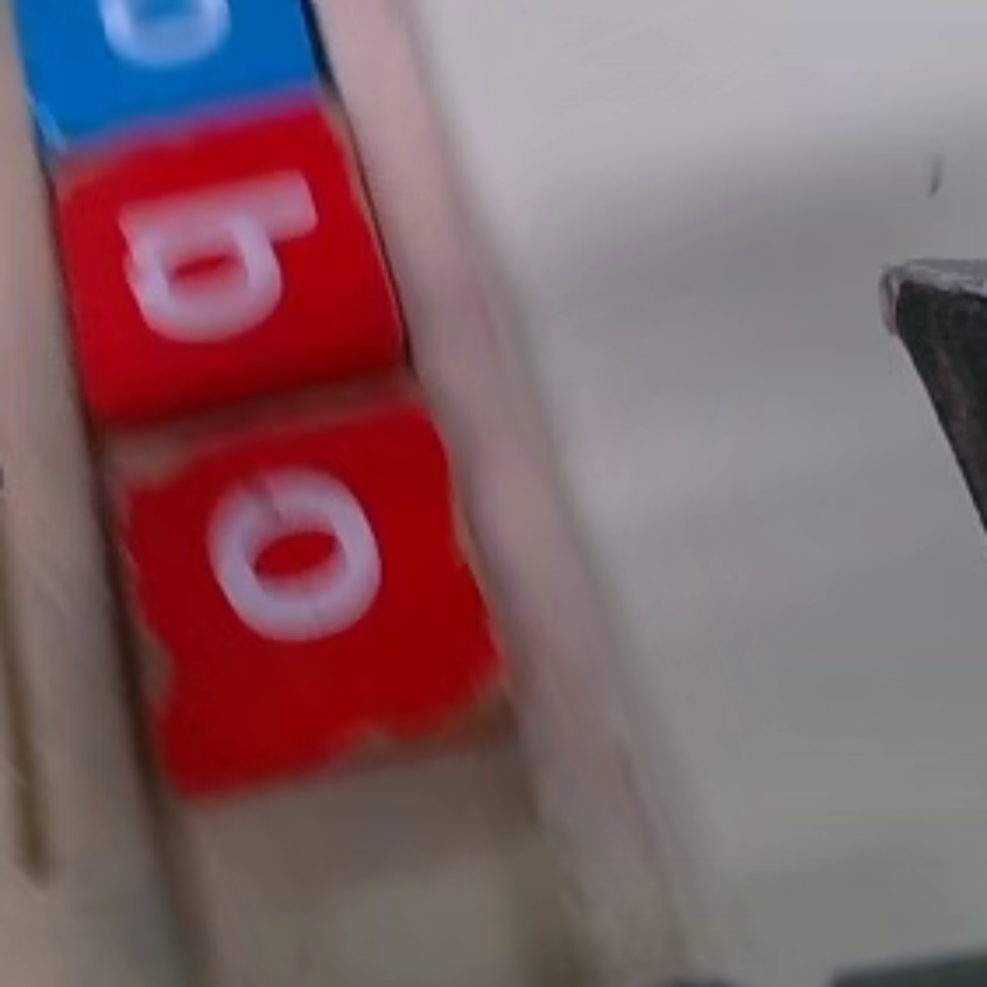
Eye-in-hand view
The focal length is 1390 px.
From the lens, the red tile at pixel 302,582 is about 4.6 inches away.
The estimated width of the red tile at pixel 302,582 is 1.1 inches.
